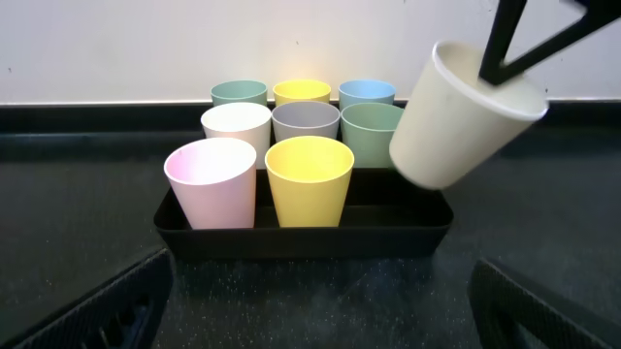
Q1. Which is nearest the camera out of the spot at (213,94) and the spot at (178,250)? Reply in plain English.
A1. The closer one is the spot at (178,250).

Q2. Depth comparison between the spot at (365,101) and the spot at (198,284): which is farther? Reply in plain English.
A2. The spot at (365,101) is more distant.

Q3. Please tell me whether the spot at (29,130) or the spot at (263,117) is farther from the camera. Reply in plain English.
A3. Farther: the spot at (29,130)

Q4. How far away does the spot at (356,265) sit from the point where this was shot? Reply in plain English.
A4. Somewhere near 284 millimetres.

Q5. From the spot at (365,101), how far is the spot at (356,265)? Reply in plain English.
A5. About 202 millimetres.

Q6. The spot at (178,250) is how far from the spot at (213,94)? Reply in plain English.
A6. Just about 230 millimetres.

